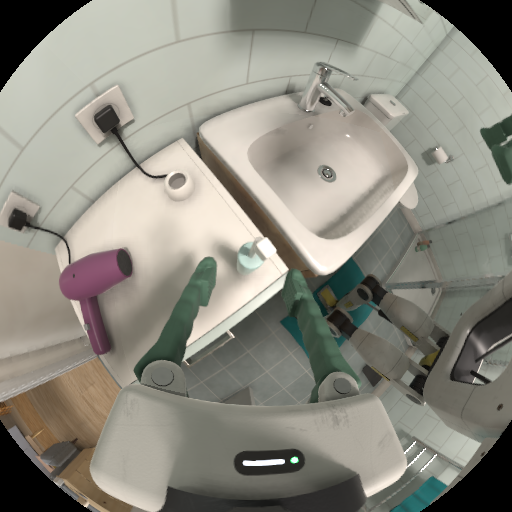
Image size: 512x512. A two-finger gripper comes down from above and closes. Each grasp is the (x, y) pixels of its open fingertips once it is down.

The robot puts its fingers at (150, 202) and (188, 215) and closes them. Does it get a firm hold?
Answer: No

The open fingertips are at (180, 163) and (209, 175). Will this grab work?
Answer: No

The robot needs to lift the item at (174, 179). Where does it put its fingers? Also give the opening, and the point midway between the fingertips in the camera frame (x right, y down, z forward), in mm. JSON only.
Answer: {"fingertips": [[164, 197], [197, 178]], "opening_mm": 75, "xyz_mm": [-145, -131, 315]}

